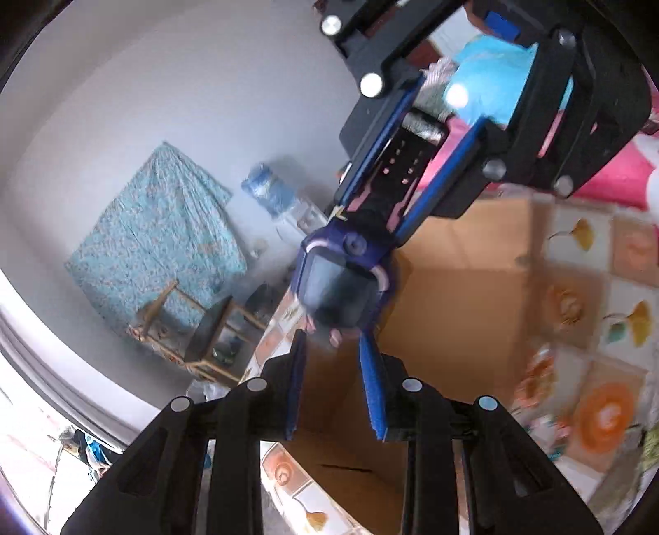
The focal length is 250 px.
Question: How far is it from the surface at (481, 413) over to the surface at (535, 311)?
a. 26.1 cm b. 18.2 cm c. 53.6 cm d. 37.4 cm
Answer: a

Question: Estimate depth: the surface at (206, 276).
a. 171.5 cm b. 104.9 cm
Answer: a

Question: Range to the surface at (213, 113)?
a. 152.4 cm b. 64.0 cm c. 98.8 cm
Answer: a

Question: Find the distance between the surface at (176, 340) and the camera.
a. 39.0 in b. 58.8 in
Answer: b

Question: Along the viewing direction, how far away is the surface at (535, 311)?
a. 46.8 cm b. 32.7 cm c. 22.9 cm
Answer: c

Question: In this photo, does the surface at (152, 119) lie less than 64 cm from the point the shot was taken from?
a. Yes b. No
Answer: b

